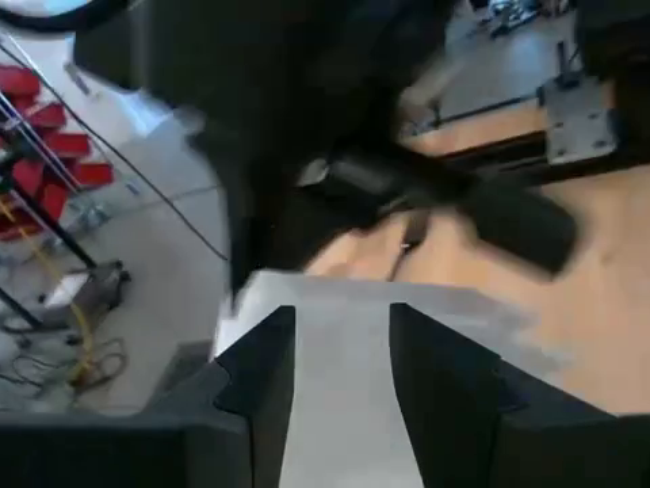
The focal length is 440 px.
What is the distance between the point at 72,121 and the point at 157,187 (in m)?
0.987

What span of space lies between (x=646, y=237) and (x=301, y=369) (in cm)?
29.9

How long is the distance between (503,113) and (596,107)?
0.124 metres

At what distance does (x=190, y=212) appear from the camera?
3202 millimetres

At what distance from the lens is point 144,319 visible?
2.268 meters

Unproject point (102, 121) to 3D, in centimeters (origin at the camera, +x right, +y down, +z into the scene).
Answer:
(-249.4, -137.1, 479.3)

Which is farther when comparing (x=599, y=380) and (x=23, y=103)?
(x=23, y=103)

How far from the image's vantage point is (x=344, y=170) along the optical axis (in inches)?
5.63

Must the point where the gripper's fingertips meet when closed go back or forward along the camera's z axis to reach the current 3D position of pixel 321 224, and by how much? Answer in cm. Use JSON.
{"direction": "forward", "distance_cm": 4.4}

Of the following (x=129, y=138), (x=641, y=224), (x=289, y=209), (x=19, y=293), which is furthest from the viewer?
(x=129, y=138)

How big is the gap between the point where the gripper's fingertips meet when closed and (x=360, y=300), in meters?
0.062

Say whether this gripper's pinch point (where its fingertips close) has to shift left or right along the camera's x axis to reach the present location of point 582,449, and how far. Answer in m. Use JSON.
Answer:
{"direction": "right", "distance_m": 0.020}

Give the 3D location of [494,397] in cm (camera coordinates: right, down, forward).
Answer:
(2.4, 2.1, 6.2)

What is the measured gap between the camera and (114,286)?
2.633 meters

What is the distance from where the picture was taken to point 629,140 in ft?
1.293

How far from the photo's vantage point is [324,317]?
175 mm

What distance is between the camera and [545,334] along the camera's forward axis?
0.307m

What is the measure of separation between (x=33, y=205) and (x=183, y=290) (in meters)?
1.224

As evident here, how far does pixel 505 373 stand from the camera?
69mm

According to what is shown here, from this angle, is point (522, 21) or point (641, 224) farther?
point (522, 21)

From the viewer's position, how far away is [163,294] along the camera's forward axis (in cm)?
239.5

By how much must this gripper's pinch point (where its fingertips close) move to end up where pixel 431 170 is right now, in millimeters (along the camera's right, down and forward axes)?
(27, -43, 27)

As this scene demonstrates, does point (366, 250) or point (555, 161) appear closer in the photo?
point (555, 161)

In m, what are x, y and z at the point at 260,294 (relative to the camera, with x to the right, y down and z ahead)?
(-0.025, 0.019, 0.166)

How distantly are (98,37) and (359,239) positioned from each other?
0.377 meters

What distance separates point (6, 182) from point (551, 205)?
118.39 inches

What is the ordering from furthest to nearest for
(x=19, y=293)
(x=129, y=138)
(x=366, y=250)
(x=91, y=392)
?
1. (x=129, y=138)
2. (x=19, y=293)
3. (x=91, y=392)
4. (x=366, y=250)
